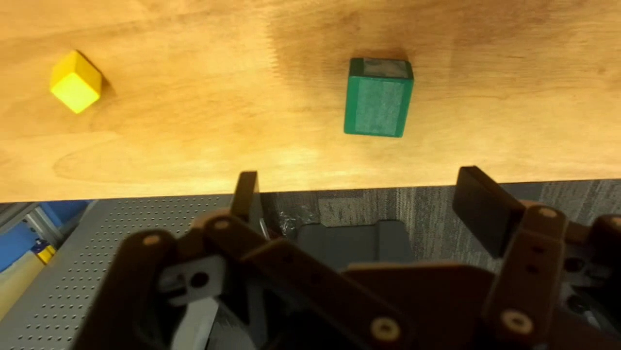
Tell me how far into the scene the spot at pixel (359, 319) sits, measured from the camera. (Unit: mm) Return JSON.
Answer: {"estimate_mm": 67}
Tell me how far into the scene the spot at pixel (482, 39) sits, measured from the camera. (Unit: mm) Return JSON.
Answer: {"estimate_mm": 206}
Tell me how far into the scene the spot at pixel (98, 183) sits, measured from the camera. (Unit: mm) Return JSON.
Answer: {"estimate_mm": 332}
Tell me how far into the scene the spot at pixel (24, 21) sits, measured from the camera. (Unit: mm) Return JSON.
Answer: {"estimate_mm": 247}
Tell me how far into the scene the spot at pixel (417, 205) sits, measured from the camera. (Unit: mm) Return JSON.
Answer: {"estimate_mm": 1205}
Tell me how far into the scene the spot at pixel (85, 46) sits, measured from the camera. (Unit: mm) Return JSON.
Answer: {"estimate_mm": 251}
